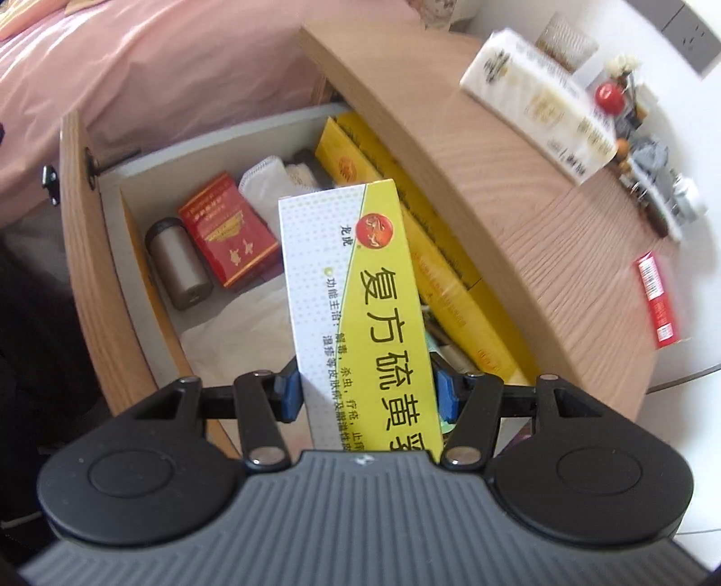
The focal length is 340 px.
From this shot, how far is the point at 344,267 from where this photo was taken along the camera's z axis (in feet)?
0.401

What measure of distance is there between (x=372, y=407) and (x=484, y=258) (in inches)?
7.20

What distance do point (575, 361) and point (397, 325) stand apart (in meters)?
0.197

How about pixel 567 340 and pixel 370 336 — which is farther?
pixel 567 340

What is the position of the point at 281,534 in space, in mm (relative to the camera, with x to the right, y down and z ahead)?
(-12, 36, 36)

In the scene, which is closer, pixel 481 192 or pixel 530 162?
pixel 481 192

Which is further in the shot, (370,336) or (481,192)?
(481,192)

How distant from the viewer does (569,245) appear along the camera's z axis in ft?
0.931

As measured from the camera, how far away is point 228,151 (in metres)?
0.313

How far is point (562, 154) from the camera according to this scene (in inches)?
12.18

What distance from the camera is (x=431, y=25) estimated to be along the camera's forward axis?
20.08 inches

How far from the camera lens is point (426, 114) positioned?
0.288m

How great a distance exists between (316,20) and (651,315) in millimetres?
597

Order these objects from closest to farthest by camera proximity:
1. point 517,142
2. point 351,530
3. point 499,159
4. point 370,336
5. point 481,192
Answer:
1. point 351,530
2. point 370,336
3. point 481,192
4. point 499,159
5. point 517,142

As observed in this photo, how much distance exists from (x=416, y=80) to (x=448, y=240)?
0.594 feet

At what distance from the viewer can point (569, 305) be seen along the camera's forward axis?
0.250m

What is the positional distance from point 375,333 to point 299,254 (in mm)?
40

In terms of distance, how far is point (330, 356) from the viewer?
0.117m

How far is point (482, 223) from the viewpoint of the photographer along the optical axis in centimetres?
24.9

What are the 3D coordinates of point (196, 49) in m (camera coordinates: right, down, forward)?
(-0.201, -0.272, 0.289)

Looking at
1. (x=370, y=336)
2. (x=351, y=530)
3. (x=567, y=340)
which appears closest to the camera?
(x=351, y=530)

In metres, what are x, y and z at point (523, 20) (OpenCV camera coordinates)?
(0.320, -0.525, 0.470)

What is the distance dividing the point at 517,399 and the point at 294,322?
8.0 centimetres
